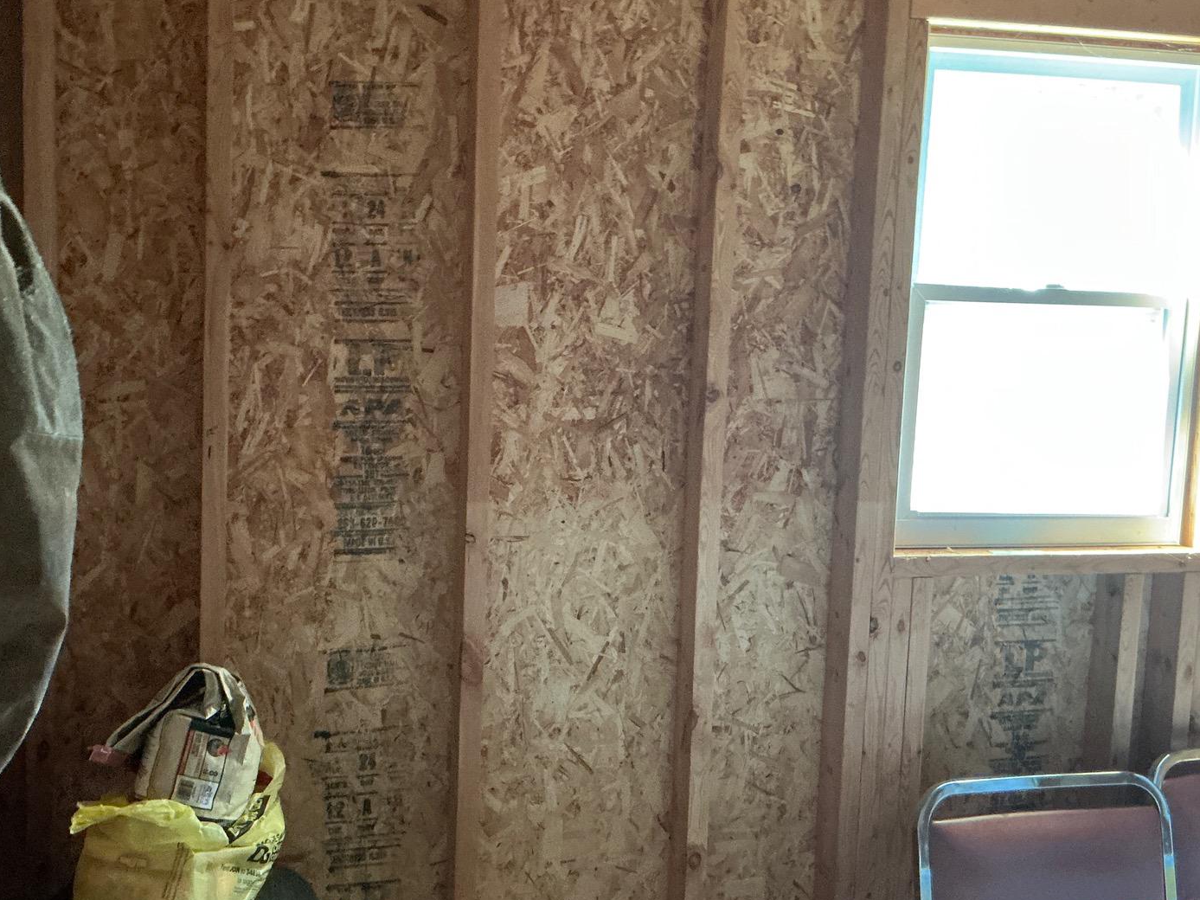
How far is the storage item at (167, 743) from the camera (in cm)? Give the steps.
Edge pixels: (135, 798), (249, 693)
Actual size ≈ 21.1 cm
Size in the image = √((249 − 135)² + (798 − 693)²) = 155 px
Focal length ≈ 1430 px
Depth = focal length × actual size / size in the image = 1430 × 21.1 / 155 = 194.7 cm
